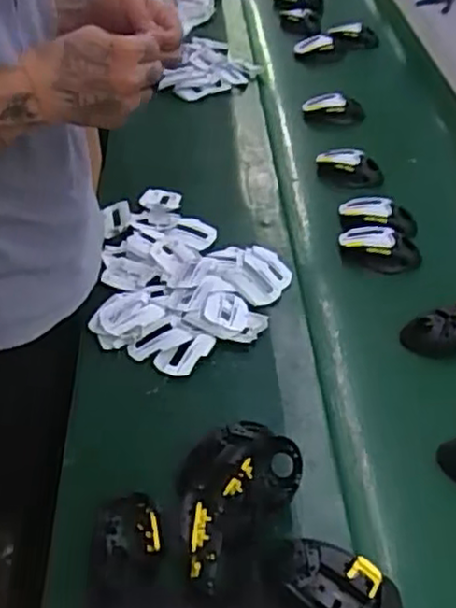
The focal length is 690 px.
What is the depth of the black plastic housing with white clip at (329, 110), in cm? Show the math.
Edge pixels: (301, 109), (363, 109)
Real size ≈ 12.6 cm
Size in the image = 363 - 301 = 62 px
Distance from the camera = focal length · real size / size in the image = 690 · 12.6 / 62 = 140.2 cm
